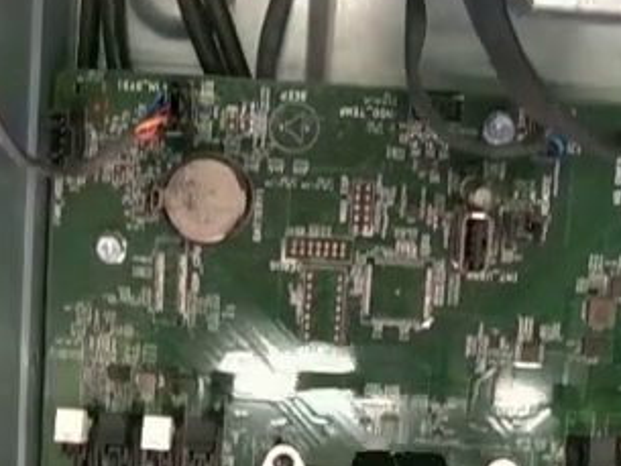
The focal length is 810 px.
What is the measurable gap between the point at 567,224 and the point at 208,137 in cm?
9.4

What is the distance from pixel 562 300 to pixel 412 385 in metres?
0.045

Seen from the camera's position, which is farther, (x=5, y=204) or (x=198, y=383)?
(x=198, y=383)

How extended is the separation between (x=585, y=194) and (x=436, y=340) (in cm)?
5.3

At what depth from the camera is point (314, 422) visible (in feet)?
0.700

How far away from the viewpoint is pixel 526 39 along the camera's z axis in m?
0.207

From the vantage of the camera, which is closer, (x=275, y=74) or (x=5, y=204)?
(x=5, y=204)

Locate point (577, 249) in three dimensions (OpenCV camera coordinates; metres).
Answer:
(0.068, 0.004, 0.204)

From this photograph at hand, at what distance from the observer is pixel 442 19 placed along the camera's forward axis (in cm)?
21.1

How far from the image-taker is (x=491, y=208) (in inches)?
7.98

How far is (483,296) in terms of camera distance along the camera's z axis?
20.7 centimetres

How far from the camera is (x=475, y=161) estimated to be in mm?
202

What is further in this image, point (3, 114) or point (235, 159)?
point (235, 159)

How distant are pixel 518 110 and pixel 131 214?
0.102 meters

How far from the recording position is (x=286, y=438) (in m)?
0.214

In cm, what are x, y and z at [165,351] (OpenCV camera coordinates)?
(-3.7, 3.0, 21.3)

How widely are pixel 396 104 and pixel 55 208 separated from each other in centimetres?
9.1

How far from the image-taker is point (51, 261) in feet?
0.692

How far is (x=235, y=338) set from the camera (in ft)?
0.694

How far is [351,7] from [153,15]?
0.175 feet

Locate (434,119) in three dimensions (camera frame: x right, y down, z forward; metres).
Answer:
(0.031, -0.028, 0.198)
